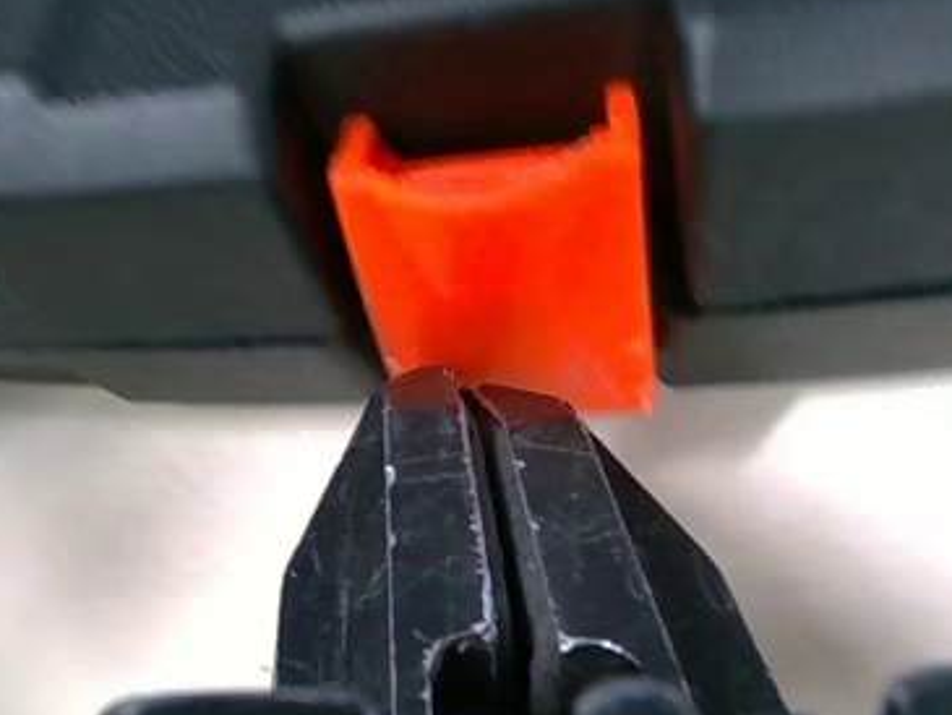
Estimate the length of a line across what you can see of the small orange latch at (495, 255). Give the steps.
Real size ~ 2.6 cm
Edges: (353, 266), (647, 245)
Size in pixels = sqrt((647 - 353)**2 + (266 - 245)**2) = 295 px
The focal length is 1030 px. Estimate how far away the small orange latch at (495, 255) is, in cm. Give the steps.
Depth = focal length * real size / size in pixels = 1030 * 2.6 / 295 = 9.1 cm
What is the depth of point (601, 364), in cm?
10.1
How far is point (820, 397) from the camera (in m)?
0.119
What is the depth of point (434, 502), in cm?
8.0
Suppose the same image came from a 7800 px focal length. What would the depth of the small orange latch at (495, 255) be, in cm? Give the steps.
Depth = focal length * real size / size in pixels = 7800 * 2.6 / 295 = 68.7 cm
